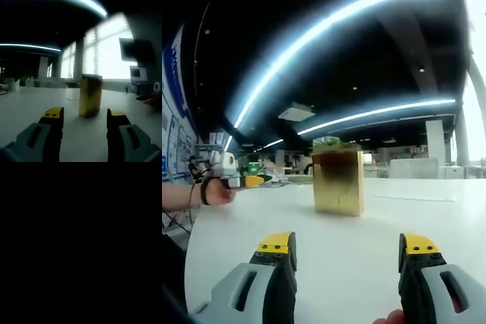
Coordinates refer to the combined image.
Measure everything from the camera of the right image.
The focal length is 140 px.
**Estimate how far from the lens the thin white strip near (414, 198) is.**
0.393 metres

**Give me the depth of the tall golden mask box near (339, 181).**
0.343 metres

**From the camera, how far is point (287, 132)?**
5.467 metres

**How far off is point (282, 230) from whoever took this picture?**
0.248 metres

